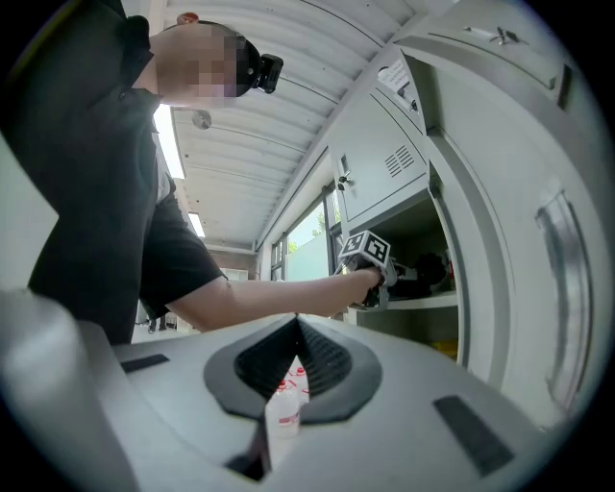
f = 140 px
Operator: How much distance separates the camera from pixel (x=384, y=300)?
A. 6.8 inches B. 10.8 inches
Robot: B
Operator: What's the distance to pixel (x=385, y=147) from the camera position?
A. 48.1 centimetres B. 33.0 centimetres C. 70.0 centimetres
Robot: B
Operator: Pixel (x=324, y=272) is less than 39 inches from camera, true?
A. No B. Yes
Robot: A
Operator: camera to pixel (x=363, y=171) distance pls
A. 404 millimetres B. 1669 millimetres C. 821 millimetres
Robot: A
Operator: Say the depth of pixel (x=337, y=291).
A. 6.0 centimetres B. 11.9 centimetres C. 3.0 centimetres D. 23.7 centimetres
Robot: D
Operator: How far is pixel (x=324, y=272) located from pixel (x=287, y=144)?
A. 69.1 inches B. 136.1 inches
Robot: A
